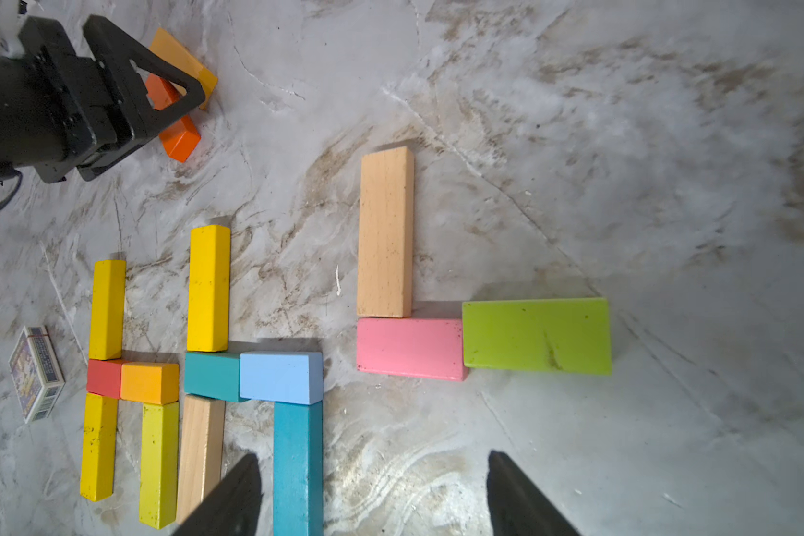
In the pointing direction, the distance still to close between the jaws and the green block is 5.9 cm.
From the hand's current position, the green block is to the right.
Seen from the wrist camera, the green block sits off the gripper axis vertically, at 0.5 cm up.
